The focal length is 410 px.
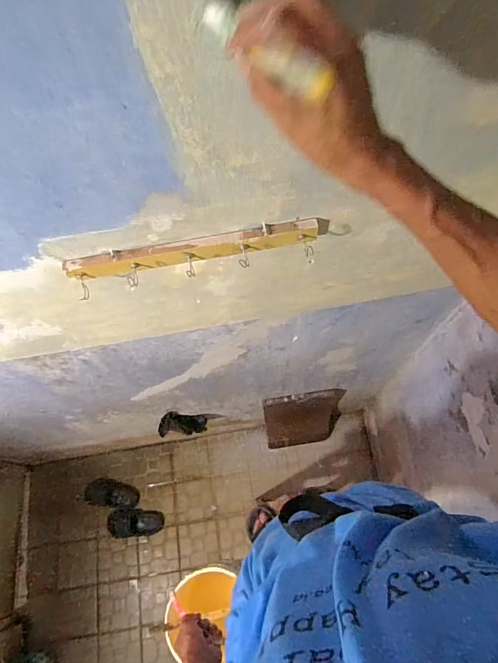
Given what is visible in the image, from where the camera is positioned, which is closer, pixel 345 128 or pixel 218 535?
pixel 345 128

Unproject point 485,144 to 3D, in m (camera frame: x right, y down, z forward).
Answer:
(0.318, -0.252, 0.552)

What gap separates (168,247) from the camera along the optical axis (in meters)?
0.632

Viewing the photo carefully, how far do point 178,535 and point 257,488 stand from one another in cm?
46.4

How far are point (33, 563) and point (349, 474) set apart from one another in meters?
1.644

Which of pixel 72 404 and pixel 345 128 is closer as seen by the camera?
pixel 345 128

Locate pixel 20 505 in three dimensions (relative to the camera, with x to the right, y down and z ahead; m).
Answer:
(-1.167, 0.889, 2.087)

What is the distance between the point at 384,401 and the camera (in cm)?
170.5

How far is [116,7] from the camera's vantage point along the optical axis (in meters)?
0.336

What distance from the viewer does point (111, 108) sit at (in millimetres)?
418

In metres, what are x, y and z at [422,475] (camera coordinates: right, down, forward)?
(0.640, 0.530, 1.508)

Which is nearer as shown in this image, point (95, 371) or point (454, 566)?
point (454, 566)

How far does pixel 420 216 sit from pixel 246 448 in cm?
199.7

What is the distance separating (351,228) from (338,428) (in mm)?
1620

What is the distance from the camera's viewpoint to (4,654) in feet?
6.274

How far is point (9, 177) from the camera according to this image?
1.582 feet

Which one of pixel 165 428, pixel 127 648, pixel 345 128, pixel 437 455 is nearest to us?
pixel 345 128

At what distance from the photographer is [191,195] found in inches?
21.52

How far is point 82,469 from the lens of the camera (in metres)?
2.156

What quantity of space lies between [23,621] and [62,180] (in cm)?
235.9

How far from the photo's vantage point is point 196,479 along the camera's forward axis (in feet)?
7.107

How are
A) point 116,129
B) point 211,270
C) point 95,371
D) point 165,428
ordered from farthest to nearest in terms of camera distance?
point 165,428 > point 95,371 > point 211,270 > point 116,129

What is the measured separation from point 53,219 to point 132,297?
0.828 feet
